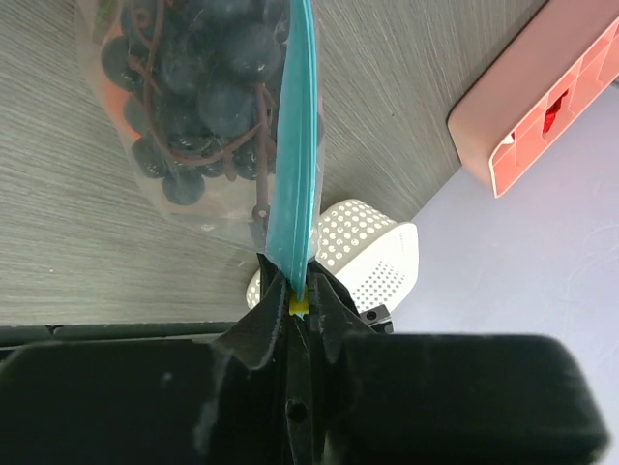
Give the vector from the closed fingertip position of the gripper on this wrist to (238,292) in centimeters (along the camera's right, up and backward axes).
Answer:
(-8.6, -5.3, -32.1)

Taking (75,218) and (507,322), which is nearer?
(75,218)

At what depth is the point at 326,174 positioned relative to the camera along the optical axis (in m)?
0.417

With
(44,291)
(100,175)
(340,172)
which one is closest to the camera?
(100,175)

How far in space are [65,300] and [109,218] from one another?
0.085m

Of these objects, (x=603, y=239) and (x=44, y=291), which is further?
(x=603, y=239)

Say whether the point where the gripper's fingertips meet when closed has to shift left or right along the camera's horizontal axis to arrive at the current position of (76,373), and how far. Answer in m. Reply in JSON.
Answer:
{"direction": "left", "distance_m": 0.017}

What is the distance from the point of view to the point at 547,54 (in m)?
0.452

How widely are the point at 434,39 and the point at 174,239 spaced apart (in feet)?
1.038

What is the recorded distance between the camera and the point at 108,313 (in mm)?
341

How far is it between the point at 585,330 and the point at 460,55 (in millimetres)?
485

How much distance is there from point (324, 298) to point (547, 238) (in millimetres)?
675

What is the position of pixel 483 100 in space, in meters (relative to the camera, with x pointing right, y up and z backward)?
(0.220, 0.171, -0.481)

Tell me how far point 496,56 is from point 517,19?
1.73 inches

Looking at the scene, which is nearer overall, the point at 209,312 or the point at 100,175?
the point at 100,175

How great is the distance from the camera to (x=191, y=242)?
349 mm

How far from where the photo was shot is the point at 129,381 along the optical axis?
0.104 ft

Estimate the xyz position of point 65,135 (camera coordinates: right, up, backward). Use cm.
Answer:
(-14.0, 5.7, -21.4)

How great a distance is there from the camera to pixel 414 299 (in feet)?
2.404

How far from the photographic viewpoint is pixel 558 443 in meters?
0.029

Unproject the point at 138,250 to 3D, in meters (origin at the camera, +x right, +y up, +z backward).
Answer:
(-0.142, -0.013, -0.313)

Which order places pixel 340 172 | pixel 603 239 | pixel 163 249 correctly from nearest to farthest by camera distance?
pixel 163 249 < pixel 340 172 < pixel 603 239

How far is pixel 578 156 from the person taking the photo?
0.655 metres

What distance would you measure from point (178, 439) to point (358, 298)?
2.308 ft

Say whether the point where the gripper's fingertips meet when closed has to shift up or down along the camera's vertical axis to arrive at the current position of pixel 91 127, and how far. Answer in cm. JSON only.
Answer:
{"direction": "up", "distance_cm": 8.1}

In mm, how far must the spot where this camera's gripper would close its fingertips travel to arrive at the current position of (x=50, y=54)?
167

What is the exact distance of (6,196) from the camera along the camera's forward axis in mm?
216
